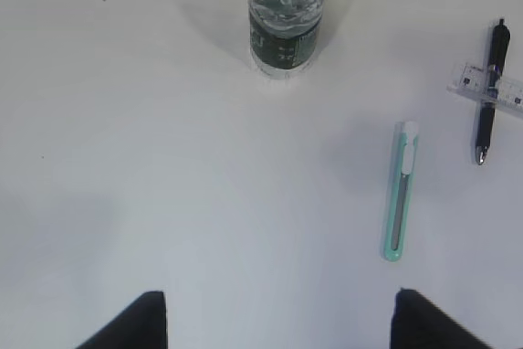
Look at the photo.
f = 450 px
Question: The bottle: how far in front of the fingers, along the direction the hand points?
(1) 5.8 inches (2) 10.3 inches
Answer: 2

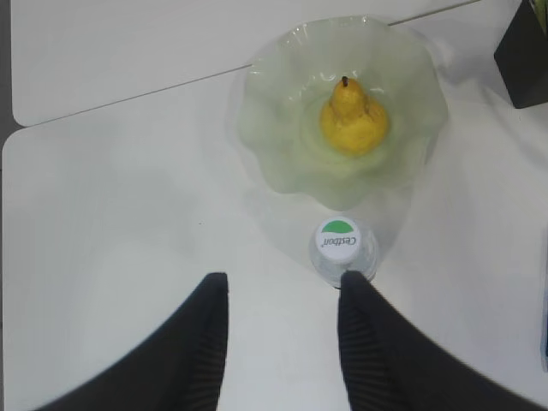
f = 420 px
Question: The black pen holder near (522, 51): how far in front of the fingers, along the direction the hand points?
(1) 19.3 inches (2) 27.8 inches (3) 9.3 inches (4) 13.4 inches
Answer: 4

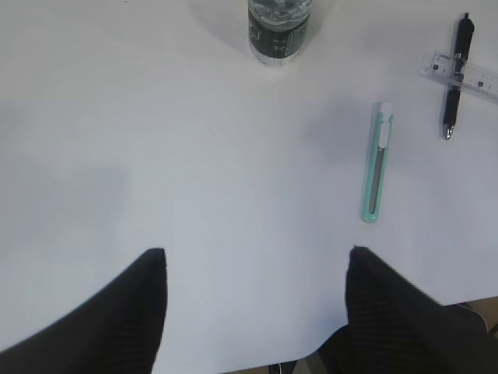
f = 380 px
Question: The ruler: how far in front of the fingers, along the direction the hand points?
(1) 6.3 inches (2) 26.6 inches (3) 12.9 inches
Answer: 3

